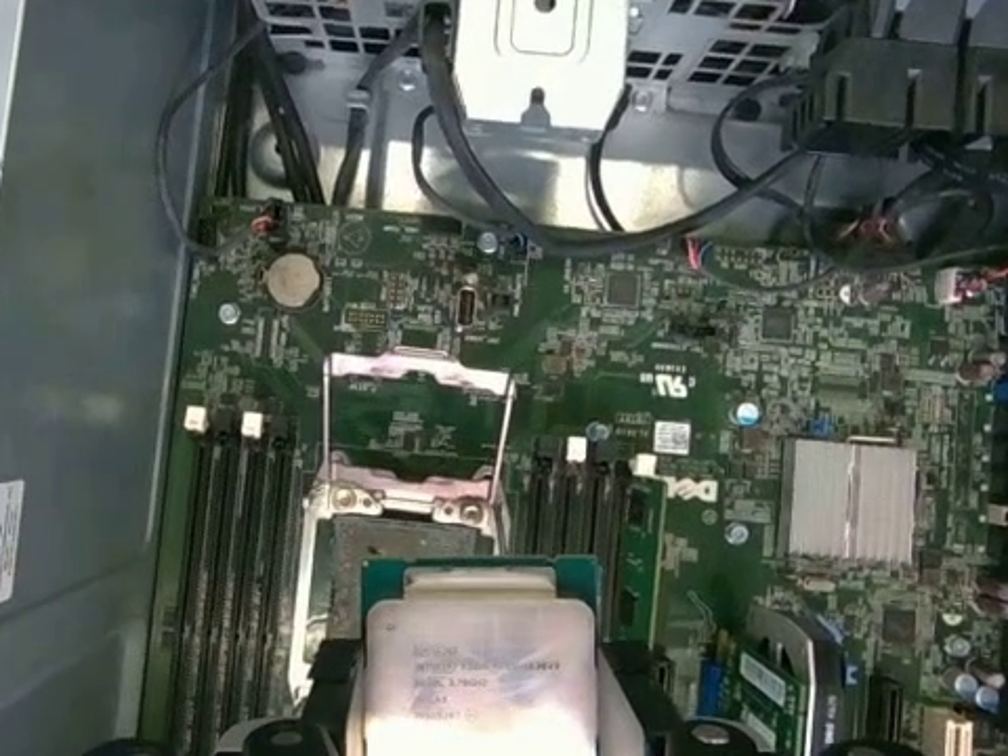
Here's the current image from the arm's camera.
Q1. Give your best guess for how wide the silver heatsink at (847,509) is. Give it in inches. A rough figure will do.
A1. 2

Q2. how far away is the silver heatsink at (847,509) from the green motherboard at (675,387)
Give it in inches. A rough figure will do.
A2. 3

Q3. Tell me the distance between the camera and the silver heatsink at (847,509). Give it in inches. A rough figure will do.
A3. 12

